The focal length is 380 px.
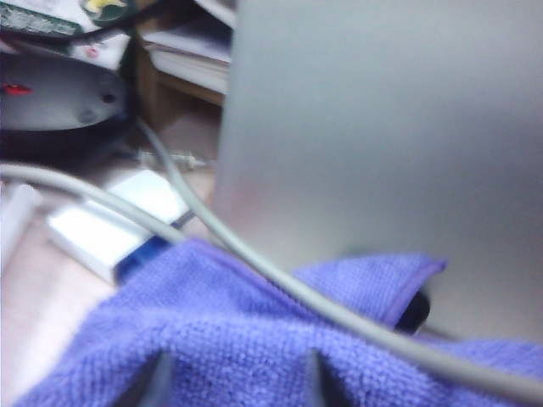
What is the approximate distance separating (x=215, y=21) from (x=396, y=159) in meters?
0.14

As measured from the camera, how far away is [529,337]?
0.18 meters

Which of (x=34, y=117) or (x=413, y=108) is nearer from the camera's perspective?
(x=413, y=108)

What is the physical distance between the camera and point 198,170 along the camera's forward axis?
233mm

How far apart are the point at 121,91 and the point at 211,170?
0.215 ft

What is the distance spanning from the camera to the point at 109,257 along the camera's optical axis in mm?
172

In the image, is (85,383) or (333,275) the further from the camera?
(333,275)

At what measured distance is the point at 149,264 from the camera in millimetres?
147

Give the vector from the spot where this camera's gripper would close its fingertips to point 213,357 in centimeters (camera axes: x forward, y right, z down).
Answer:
(0.8, -0.8, 0.4)

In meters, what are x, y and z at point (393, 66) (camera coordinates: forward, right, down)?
(0.130, 0.039, -0.046)

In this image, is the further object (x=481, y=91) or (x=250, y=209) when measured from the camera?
(x=250, y=209)

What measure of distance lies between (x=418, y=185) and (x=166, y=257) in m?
0.10

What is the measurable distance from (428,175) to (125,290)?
12.1cm

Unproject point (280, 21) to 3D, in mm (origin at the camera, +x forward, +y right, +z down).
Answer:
(133, 1, -62)

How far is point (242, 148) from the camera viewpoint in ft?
0.55

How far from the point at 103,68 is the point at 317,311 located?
6.87 inches

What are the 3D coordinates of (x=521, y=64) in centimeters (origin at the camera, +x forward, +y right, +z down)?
(11.9, 7.5, -4.3)

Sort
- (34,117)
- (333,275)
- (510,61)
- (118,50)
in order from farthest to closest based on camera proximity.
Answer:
1. (118,50)
2. (34,117)
3. (333,275)
4. (510,61)

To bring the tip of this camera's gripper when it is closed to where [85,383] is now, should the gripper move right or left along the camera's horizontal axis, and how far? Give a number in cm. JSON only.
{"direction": "left", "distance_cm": 4.0}

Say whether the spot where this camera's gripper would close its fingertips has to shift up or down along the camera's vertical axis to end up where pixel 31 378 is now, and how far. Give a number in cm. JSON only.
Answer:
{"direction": "down", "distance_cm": 2.6}

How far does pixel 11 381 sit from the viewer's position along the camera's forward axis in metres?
0.14

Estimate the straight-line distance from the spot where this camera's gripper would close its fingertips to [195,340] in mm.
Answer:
15

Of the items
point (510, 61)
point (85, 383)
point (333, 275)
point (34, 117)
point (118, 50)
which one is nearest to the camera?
point (85, 383)

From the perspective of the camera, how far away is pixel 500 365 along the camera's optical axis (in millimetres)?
125

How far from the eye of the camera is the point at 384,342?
0.387 ft

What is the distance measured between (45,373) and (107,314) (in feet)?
0.13

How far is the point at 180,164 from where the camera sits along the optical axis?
231mm
